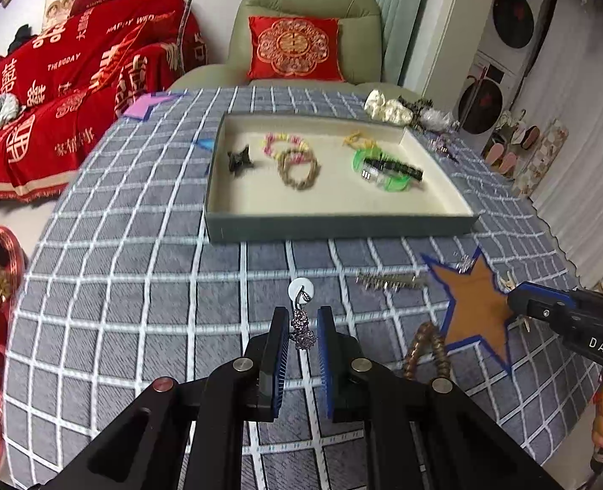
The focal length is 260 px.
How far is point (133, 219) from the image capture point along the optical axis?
0.22 metres

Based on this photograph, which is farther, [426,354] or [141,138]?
[141,138]

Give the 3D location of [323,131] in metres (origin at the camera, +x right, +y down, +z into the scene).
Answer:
(0.032, -0.169, 0.361)

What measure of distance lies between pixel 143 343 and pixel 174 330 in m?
0.03

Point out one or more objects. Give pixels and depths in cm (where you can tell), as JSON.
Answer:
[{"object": "green armchair", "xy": [309, 4]}, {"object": "green bangle", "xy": [397, 183]}, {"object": "shallow tray", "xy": [335, 227], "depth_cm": 22.3}, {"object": "sparkly silver earring", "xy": [302, 330], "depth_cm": 12.3}, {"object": "white disc", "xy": [299, 287], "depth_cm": 13.9}]

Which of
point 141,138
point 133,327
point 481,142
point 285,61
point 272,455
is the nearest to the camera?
point 272,455

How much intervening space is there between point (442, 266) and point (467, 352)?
91mm

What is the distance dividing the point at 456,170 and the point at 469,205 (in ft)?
0.49

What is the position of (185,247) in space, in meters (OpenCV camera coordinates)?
(-0.100, 0.002, 0.210)

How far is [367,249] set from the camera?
237 millimetres

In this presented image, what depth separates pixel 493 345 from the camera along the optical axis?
0.603ft

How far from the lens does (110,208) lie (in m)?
0.23

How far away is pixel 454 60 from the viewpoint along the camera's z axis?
0.92 m

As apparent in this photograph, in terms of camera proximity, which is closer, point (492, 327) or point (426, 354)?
point (426, 354)

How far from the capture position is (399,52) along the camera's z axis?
1048 mm

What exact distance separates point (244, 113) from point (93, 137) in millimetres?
921

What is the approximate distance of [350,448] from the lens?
0.13 metres

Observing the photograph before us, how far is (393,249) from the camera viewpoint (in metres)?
0.24
